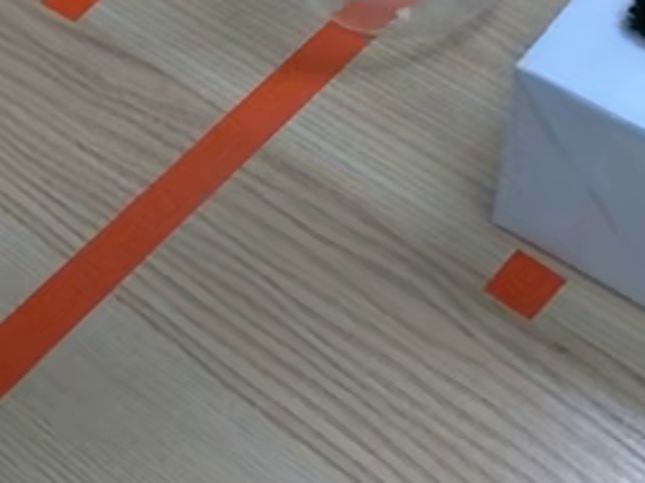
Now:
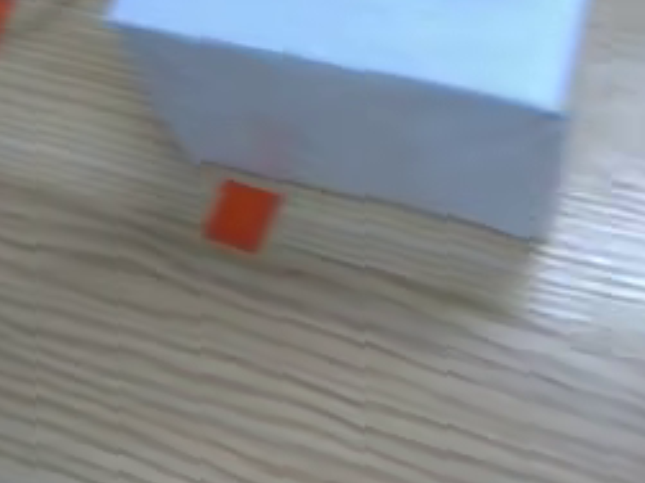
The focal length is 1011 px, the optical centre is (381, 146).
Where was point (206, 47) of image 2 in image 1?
[598, 116]
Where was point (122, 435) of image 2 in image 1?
[367, 431]
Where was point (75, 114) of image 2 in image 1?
[398, 149]
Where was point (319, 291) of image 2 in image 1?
[579, 372]
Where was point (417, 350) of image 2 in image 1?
out of view
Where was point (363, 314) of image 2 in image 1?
[614, 406]
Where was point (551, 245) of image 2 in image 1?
out of view
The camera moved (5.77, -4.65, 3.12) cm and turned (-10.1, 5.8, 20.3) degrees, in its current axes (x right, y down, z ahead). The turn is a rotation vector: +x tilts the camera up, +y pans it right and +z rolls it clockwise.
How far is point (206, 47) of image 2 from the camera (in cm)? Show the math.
Same point in image 1: (598, 116)
Lens distortion: small
Corrected for the turn = (598, 116) rotated by (10.1, -5.8, -20.3) degrees = (443, -117)
Parallax in x = 443 − 206 = 237 px
Pixels from centre = 443 − 381 = 62 px
Depth = (focal length × move right − pixels from centre × move ahead) / parallax = (1011 × 5.77 − 62 × 3.12) / 237 = (5833.47 − 193.44) / 237 = 5640.03 / 237 = 23.8 cm
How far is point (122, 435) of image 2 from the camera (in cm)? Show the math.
Same point in image 1: (367, 431)
Lens distortion: small
Corrected for the turn = (367, 431) rotated by (10.1, -5.8, -20.3) degrees = (334, 255)
Parallax in x = 334 − 122 = 212 px
Pixels from centre = 334 − 381 = -47 px
Depth = (focal length × move right − pixels from centre × move ahead) / parallax = (1011 × 5.77 − (-47) × 3.12) / 212 = (5833.47 − (-146.64)) / 212 = 5980.11 / 212 = 28.2 cm
